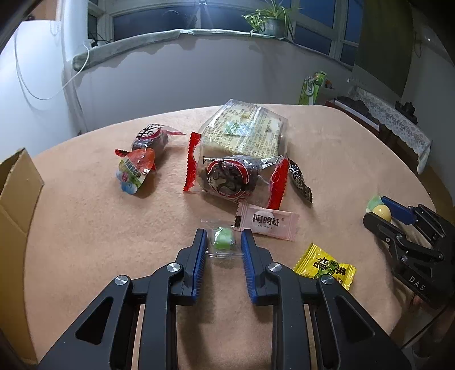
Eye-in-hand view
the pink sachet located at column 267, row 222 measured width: 2.0 centimetres.
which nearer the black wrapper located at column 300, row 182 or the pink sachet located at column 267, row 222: The pink sachet.
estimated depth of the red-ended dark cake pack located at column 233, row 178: 12.4 centimetres.
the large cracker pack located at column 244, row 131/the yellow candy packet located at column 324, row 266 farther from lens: The large cracker pack.
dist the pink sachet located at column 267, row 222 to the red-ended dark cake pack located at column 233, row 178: 4.2 centimetres.
